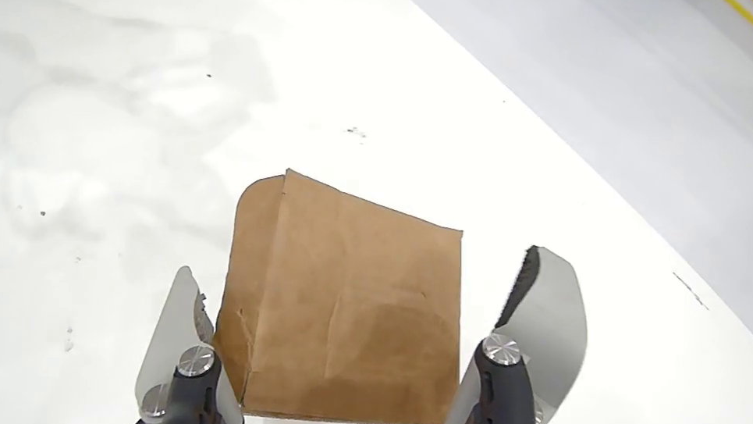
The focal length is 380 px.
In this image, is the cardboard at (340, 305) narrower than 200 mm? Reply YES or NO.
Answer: YES.
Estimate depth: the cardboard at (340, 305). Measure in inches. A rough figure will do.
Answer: 5 in.
